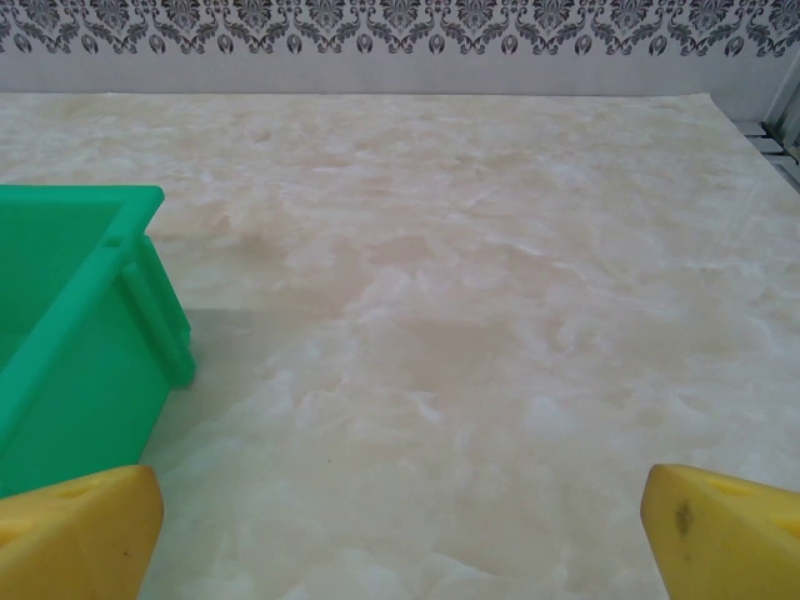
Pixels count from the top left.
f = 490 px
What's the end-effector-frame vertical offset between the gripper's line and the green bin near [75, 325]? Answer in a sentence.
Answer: In the gripper frame, the vertical correction needed to align with the green bin near [75, 325] is 0.7 centimeters up.
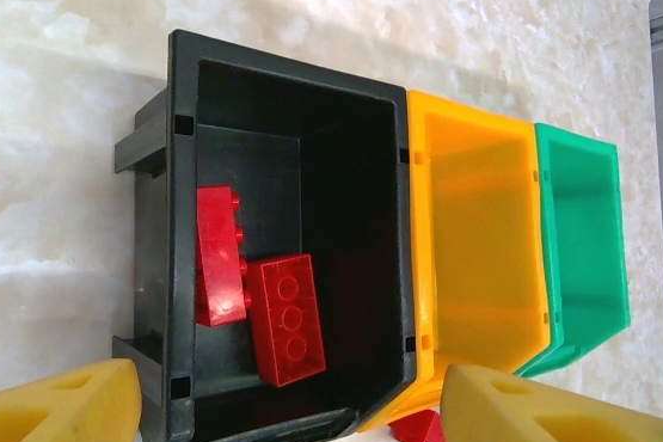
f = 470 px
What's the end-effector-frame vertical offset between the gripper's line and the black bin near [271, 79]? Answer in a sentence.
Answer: In the gripper frame, the vertical correction needed to align with the black bin near [271, 79] is 3.7 centimeters up.
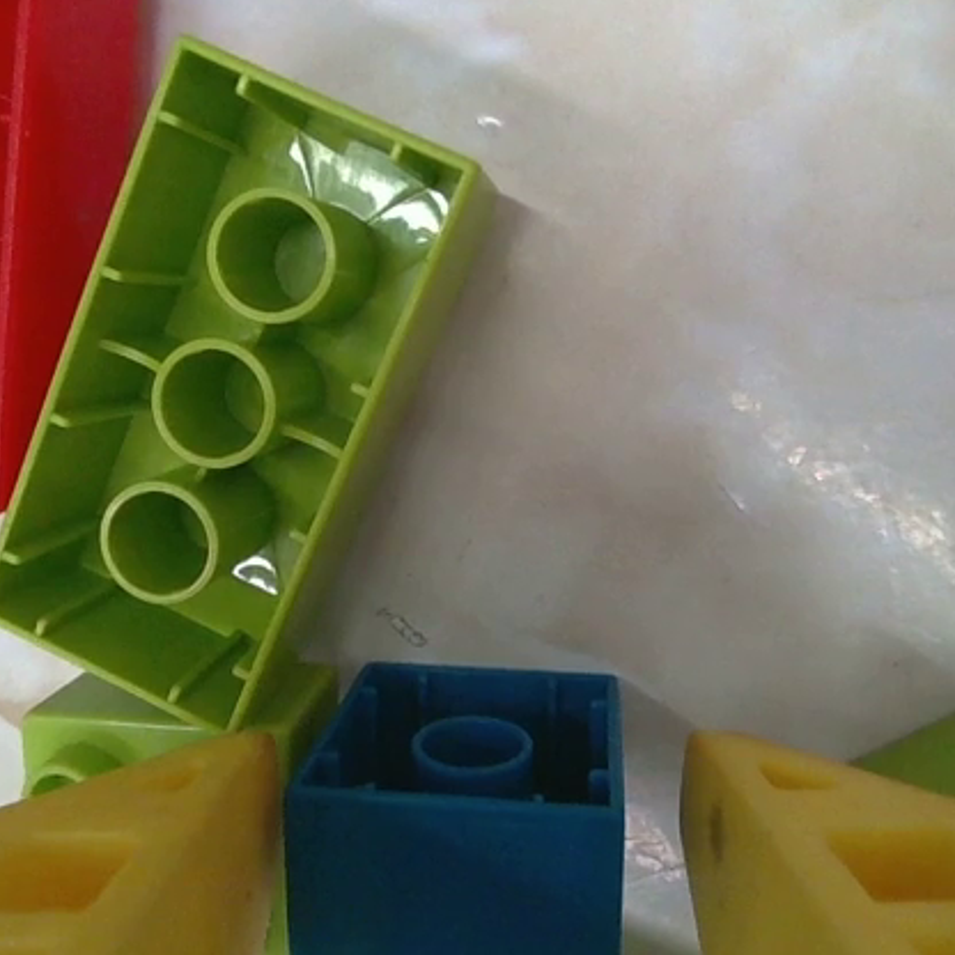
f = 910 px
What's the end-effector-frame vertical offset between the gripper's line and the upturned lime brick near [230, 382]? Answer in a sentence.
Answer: In the gripper frame, the vertical correction needed to align with the upturned lime brick near [230, 382] is 3.3 centimeters up.
